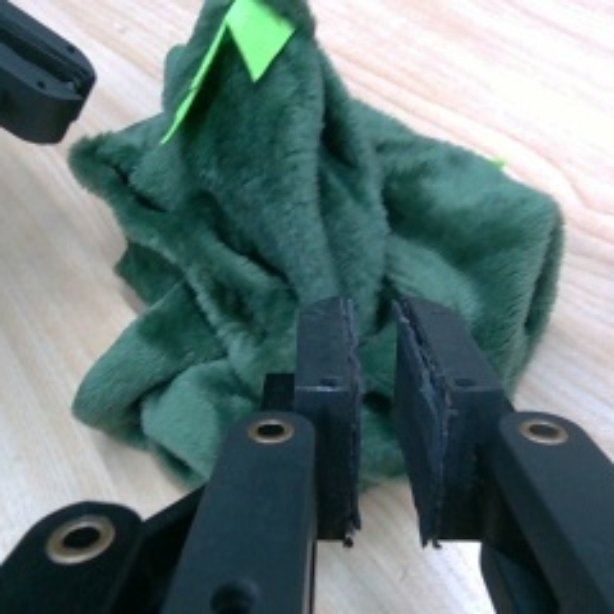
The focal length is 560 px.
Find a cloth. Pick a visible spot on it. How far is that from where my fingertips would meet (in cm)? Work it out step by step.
Where the fingertips would meet: pixel (367, 339), depth ≈ 11.2 cm
Cloth: pixel (295, 205), depth ≈ 11.9 cm
Ahead = object depth - fingertip depth = 11.9 - 11.2 = 0.7 cm
Right of the fingertips ≈ -1.5 cm
Down from the fingertips ≈ -2.8 cm
Total distance = √(ahead² + right² + down²) = √(0.7² + (-1.5)² + (-2.8)²) = 3.3 cm
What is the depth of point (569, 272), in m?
0.194
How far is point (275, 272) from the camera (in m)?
0.138
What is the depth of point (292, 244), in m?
0.123
